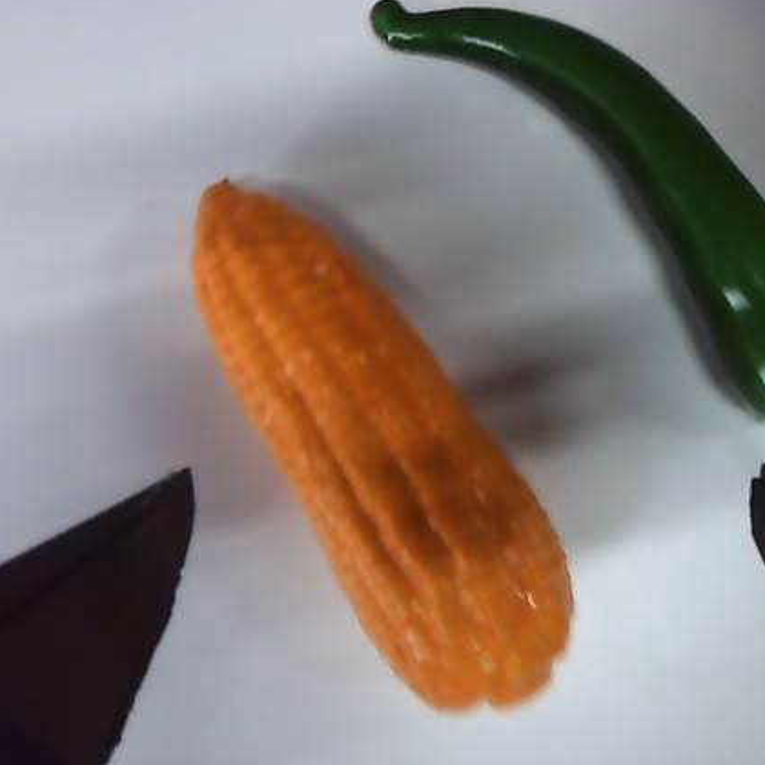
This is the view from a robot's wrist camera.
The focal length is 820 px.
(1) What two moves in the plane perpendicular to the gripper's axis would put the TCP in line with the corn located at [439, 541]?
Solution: 0.007 m to the left and 0.024 m down
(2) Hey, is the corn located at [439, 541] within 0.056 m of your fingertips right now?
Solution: yes
